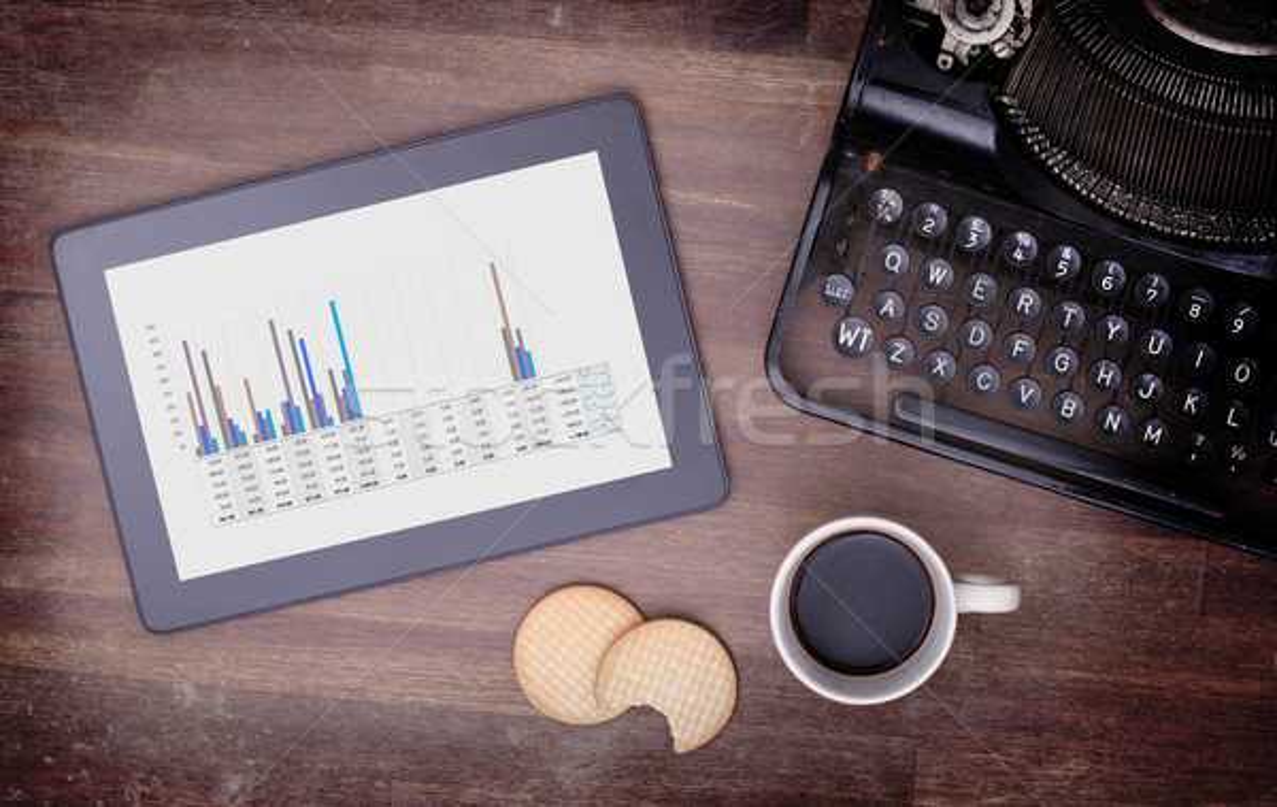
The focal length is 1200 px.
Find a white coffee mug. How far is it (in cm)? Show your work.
Pixel: (933, 633)
Edges: (773, 633), (1018, 590)
Size in pixels = sqrt((1018 - 773)^2 + (633 - 590)^2) = 249 px
Actual size: about 10.4 cm
Depth = focal length * actual size / size in pixels = 1200 * 10.4 / 249 = 50.1 cm
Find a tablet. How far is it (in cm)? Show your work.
Pixel: (390, 365)
Edges: (96, 435), (677, 294)
Size in pixels = sqrt((677 - 96)^2 + (435 - 294)^2) = 598 px
Actual size: about 27.3 cm
Depth = focal length * actual size / size in pixels = 1200 * 27.3 / 598 = 54.8 cm
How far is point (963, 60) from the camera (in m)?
0.49
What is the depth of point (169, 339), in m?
0.55
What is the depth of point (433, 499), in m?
0.55
